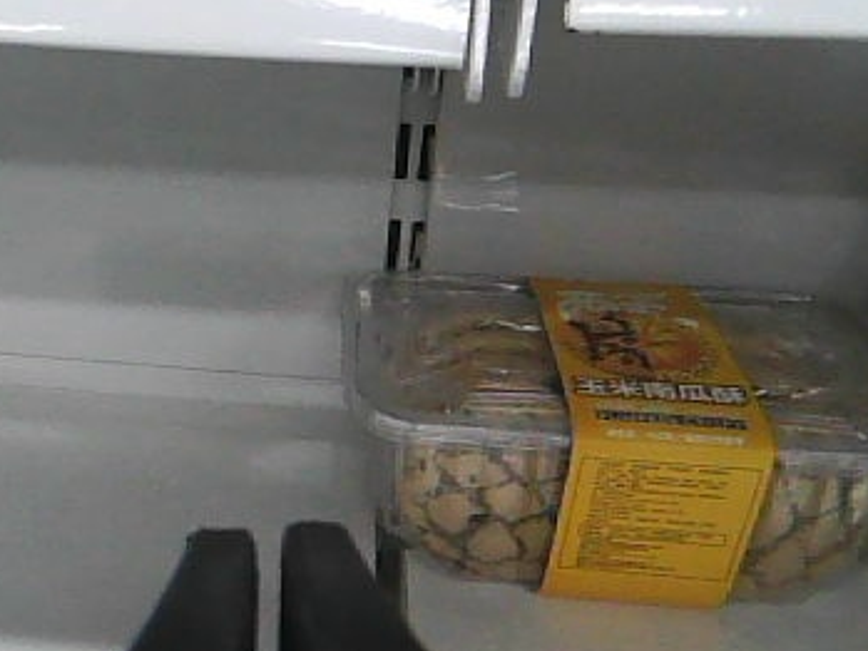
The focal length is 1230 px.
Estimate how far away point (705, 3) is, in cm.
19.8
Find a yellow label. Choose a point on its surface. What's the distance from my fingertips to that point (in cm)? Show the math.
Where the fingertips would meet: pixel (257, 614), depth ≈ 12.0 cm
Yellow label: pixel (672, 438), depth ≈ 45.2 cm
Forward = object depth - fingertip depth = 45.2 - 12.0 = 33.2 cm
Right of the fingertips ≈ 15.3 cm
Down from the fingertips ≈ 1.8 cm
Distance = √(forward² + right² + down²) = √(33.2² + 15.3² + 1.8²) = 36.6 cm
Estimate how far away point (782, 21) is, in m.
0.198
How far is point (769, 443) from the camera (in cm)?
45.3
